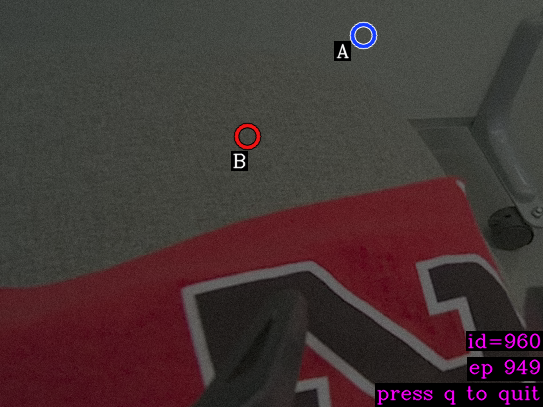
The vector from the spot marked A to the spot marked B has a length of 42.1 cm.
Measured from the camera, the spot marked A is 66.5 cm away.
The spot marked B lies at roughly 29.4 cm from the camera.
